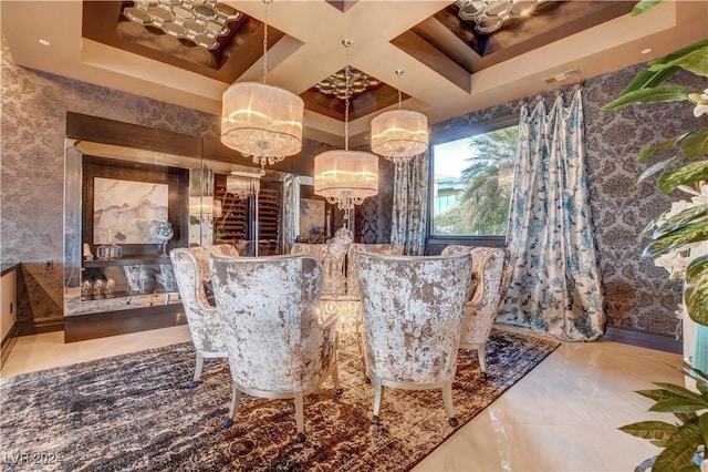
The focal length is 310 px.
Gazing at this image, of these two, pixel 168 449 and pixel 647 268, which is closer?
pixel 168 449

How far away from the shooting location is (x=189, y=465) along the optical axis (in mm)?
1571

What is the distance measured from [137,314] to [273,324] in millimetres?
3138

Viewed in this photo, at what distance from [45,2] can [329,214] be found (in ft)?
14.7

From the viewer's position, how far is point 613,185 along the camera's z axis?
3.47m

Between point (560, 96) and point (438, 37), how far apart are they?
1650 millimetres

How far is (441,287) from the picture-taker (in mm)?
1736

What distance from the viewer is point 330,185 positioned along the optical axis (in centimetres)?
346

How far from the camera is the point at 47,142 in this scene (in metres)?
3.55

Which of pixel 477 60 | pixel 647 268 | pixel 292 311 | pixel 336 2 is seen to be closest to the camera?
pixel 292 311

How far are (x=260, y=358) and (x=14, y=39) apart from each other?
3.77 meters

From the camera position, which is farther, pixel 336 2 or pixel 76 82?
pixel 76 82

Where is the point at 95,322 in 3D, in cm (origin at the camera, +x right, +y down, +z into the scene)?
(-289, 97, 352)

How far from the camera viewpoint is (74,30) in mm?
2754

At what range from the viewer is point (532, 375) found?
2639mm

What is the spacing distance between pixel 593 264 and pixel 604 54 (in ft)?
7.06

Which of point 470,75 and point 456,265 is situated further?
point 470,75

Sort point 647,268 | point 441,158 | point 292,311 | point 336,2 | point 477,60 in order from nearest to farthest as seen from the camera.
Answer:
point 292,311, point 336,2, point 647,268, point 477,60, point 441,158

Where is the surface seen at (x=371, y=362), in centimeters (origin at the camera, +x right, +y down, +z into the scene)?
(11, 81, 200)

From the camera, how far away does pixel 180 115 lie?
440 centimetres

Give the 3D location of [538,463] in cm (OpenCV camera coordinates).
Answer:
(96, 119, 164)

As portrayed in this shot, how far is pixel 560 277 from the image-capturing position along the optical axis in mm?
3705

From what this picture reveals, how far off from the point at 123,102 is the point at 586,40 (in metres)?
5.31
